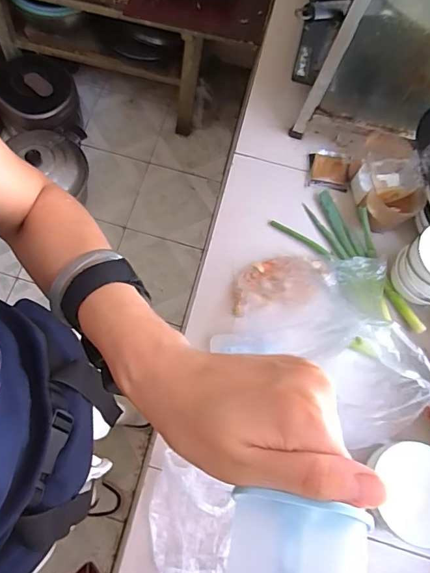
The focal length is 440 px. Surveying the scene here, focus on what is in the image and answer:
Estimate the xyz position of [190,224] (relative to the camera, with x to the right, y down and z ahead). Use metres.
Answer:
(-0.099, -0.228, 1.567)

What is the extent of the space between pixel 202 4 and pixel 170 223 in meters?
0.693

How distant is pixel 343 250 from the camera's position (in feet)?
2.685

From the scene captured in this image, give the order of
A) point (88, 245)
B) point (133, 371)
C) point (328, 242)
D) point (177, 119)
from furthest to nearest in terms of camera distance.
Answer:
point (177, 119) > point (328, 242) > point (88, 245) > point (133, 371)

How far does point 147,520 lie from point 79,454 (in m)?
0.267

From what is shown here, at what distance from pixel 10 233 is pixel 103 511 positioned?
1.086 meters

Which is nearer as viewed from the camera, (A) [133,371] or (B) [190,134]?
(A) [133,371]

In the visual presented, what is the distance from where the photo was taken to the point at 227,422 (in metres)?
0.220

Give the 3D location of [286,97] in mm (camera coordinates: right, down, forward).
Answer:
(141, -394, 908)

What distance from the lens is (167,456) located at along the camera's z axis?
64.8 cm

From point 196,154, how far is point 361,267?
1.063 m

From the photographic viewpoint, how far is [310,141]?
0.900 meters

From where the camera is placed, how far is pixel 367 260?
0.782 metres

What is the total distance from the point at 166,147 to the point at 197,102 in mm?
213

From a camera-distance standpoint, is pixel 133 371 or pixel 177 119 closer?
pixel 133 371

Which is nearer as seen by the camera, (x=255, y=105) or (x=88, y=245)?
(x=88, y=245)

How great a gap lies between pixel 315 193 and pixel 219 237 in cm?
20.7

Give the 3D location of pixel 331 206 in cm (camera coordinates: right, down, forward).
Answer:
(21.1, -15.5, 85.4)

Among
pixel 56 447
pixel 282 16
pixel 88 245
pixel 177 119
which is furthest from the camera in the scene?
pixel 177 119

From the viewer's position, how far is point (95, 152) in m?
1.592

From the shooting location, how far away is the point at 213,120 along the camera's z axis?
1688mm

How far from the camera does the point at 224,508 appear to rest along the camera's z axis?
2.208 ft

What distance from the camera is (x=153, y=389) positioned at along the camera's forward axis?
0.811 feet
